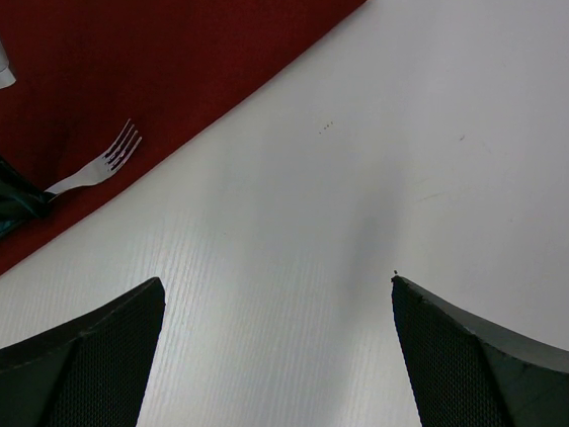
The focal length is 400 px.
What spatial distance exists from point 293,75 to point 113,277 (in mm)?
220

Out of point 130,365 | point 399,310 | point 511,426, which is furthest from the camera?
point 399,310

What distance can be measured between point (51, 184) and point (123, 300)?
263 millimetres

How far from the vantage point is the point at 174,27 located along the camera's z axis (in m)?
0.34

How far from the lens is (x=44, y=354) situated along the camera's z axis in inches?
3.03

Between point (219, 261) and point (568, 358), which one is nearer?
point (568, 358)

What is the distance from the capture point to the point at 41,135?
0.34m

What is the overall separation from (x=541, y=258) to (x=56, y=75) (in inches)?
16.55

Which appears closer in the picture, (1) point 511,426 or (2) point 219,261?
(1) point 511,426

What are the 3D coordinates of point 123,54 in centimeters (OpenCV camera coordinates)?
(-13.8, -13.6, 33.9)

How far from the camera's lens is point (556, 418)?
0.06 meters

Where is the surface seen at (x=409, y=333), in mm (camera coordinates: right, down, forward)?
(41, 39, 127)

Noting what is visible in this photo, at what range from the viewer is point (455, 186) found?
0.30m

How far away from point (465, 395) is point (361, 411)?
0.743 feet

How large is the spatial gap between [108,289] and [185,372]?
0.301ft

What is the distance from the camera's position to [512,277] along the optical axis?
291mm

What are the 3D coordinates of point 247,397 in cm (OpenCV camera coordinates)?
(-2.8, 14.1, 29.7)

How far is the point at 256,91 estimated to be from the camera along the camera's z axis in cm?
32.6

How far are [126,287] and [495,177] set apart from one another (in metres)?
0.30

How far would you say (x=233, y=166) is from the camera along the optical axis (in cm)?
32.0

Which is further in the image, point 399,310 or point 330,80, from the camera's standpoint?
point 330,80

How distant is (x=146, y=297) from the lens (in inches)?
5.01

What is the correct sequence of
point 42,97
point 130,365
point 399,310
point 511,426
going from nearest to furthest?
1. point 511,426
2. point 130,365
3. point 399,310
4. point 42,97
